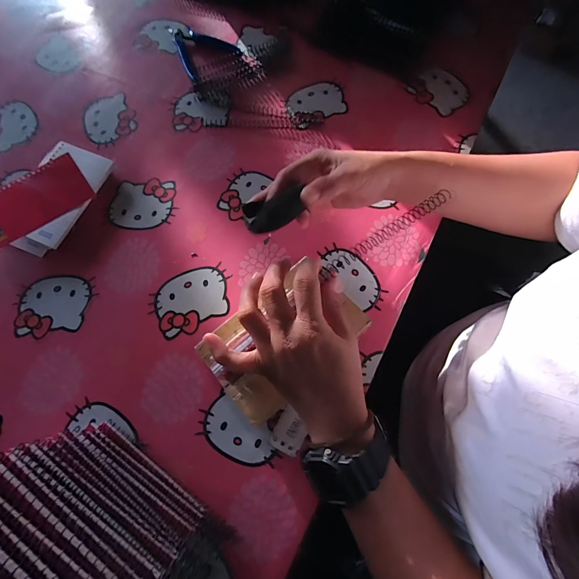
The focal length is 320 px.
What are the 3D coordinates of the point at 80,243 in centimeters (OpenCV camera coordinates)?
(-25.4, -5.6, 38.8)

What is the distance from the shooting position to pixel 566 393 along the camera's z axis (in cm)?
18.1

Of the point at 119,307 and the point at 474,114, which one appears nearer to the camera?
the point at 119,307

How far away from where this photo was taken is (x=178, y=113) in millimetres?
449

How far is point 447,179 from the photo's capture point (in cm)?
30.5

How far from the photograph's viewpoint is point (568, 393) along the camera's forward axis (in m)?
0.180

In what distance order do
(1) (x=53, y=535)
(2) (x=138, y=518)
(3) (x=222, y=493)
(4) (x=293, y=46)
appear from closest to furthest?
(1) (x=53, y=535) < (2) (x=138, y=518) < (3) (x=222, y=493) < (4) (x=293, y=46)

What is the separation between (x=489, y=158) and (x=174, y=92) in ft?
1.383

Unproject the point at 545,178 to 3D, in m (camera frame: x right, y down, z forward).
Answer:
(0.245, -0.106, 0.305)

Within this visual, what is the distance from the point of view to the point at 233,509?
0.979 ft

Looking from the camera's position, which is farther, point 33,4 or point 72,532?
point 33,4

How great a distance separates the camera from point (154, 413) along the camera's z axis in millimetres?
327

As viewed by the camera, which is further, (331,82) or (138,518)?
(331,82)

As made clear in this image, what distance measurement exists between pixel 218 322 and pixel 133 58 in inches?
17.34

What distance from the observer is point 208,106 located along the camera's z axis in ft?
1.466

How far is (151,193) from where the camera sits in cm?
40.8

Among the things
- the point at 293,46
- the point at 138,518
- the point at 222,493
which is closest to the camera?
the point at 138,518

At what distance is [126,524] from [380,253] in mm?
338

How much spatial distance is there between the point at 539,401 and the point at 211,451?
274 mm

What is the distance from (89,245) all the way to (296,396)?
0.318 meters

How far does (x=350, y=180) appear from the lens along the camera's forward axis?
10.82 inches

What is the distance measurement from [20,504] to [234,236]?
0.290 metres

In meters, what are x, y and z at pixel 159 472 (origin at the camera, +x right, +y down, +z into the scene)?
(-0.123, 0.172, 0.300)
